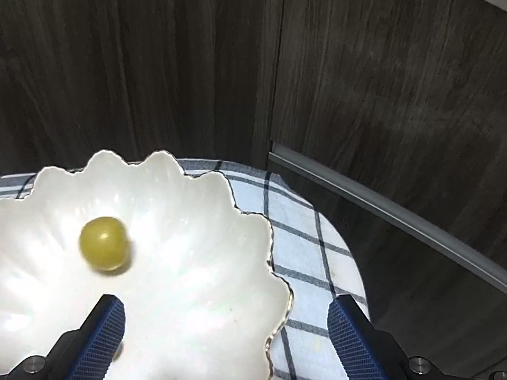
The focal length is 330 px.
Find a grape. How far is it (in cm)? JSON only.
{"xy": [106, 243], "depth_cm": 26.4}
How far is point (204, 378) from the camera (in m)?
0.213
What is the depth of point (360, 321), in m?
0.092
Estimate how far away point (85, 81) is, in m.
0.597
